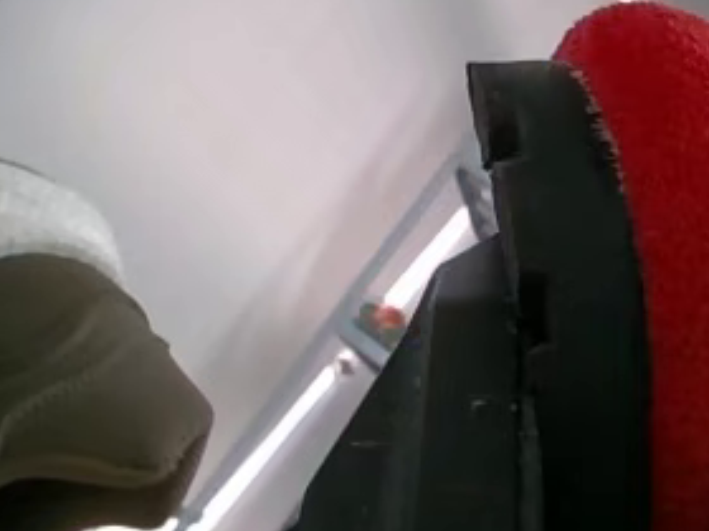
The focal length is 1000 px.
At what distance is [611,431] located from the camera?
2.62 inches

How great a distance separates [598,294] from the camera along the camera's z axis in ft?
0.23

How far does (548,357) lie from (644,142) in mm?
18

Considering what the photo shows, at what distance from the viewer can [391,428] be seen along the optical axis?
6.8 centimetres

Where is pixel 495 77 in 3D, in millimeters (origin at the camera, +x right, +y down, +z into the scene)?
(13, -17, 89)

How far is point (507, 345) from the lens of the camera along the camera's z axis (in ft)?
0.23

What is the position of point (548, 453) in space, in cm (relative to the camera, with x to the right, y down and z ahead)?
(1.3, 1.3, 6.7)

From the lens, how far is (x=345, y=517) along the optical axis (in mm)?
63

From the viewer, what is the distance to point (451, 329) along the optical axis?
0.07 meters

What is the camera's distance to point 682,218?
0.223 feet

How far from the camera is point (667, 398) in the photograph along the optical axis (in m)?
0.07

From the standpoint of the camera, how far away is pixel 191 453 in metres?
0.22

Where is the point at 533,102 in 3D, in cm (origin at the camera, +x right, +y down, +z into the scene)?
(1.5, -1.4, 8.3)

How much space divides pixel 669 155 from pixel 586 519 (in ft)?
0.09
